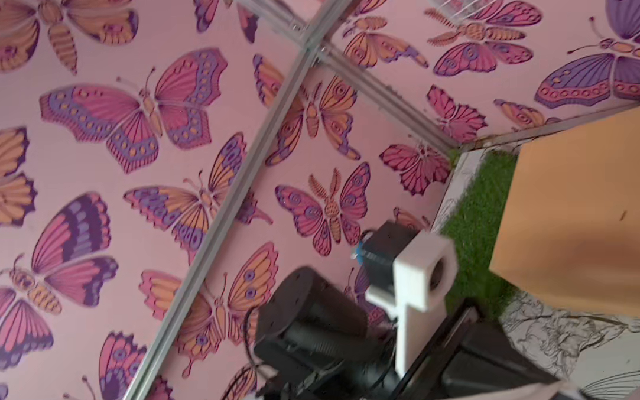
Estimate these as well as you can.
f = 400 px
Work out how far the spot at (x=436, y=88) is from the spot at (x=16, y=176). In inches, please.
Somewhere around 28.8 inches.
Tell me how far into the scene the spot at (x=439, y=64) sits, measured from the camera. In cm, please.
The spot at (x=439, y=64) sits about 70.8 centimeters away.
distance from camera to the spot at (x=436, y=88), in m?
I'd say 0.784 meters.
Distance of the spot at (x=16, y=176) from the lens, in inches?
The spot at (x=16, y=176) sits about 28.7 inches away.
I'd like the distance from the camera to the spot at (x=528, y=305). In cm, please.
Its depth is about 51.8 centimeters.
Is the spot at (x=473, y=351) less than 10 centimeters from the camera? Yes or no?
no
